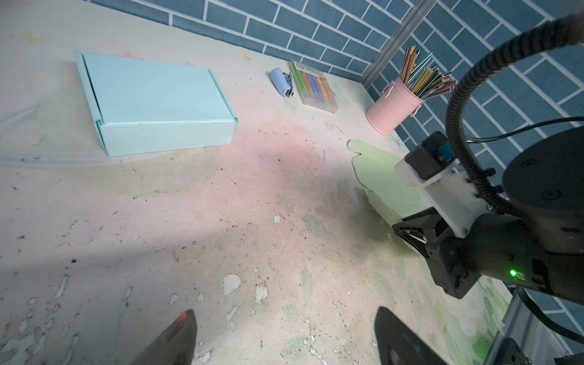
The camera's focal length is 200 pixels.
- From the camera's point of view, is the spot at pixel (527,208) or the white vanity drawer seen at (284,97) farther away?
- no white vanity drawer in this image
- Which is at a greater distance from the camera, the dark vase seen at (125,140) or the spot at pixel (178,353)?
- not in view
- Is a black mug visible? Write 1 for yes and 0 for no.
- 0
